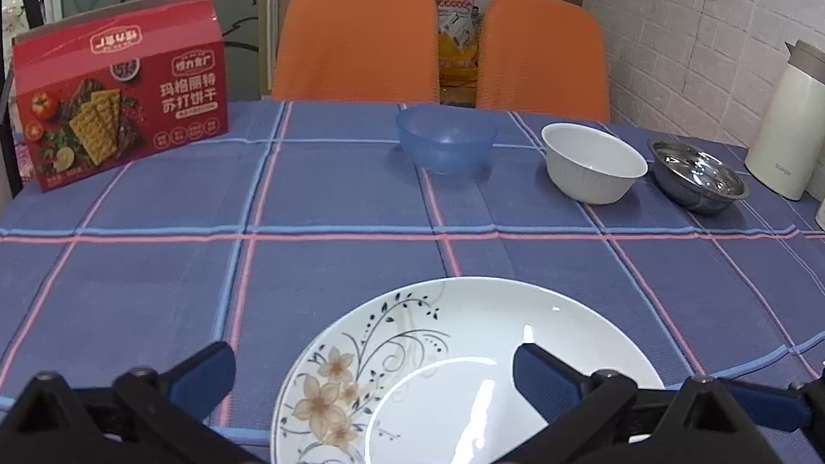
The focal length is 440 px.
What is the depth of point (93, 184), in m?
0.369
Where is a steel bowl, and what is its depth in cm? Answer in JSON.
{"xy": [683, 185], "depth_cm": 39.2}
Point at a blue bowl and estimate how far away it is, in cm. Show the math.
Pixel: (438, 126)
Endpoints: (399, 136), (494, 142)
Size in pixels = sqrt((494 - 399)^2 + (142 - 136)^2) = 95 px
Actual size: about 8.9 cm
Depth = focal length * actual size / size in pixels = 440 * 8.9 / 95 = 41.2 cm
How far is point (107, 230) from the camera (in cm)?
31.5
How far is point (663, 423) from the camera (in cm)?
6.9
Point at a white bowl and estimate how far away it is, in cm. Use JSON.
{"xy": [591, 153], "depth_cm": 44.2}
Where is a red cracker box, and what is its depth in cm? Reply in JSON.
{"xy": [119, 84], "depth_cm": 35.6}
